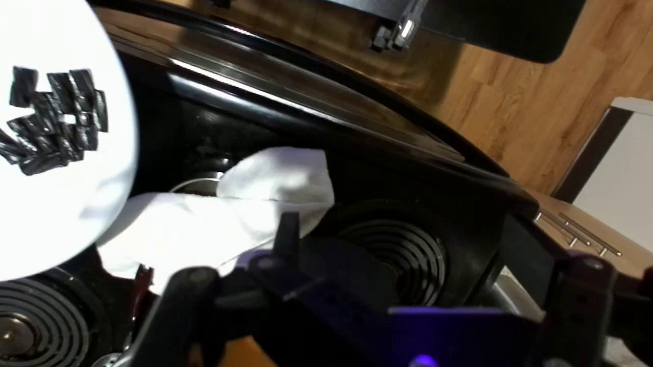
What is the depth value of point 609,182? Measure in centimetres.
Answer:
Depth: 147.1 centimetres.
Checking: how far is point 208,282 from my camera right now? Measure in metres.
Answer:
Approximately 0.105 metres.
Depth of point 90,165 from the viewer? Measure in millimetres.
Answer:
That's 365 millimetres.
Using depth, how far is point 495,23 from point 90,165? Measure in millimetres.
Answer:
Around 462 millimetres.
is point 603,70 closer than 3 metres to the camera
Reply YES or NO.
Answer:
YES
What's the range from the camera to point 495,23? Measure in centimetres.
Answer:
Maybe 43.4 centimetres.
